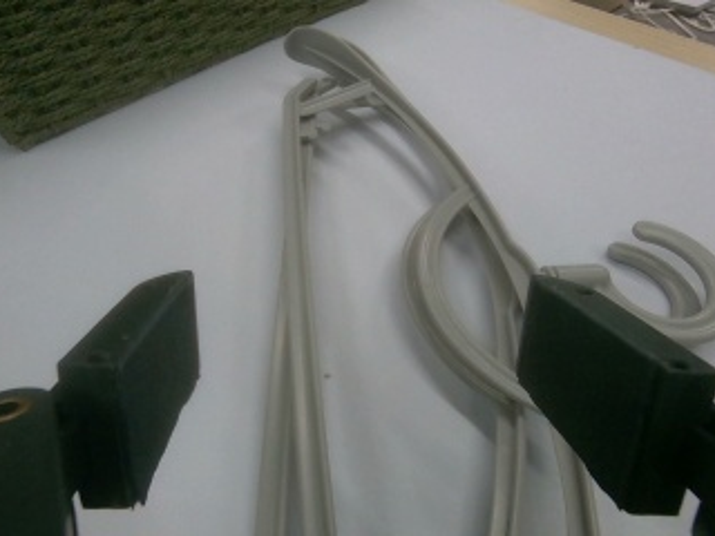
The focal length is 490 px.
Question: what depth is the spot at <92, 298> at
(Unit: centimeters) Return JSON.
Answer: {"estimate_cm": 22.6}

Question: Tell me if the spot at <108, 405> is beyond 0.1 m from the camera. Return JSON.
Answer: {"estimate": false}

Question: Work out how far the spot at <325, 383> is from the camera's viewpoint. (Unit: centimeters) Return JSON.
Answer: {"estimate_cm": 20.4}

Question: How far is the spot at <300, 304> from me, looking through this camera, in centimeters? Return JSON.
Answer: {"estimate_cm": 22.0}

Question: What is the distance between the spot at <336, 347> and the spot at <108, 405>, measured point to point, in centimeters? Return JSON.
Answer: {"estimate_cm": 15.3}

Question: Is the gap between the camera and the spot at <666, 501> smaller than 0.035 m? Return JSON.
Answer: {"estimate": false}

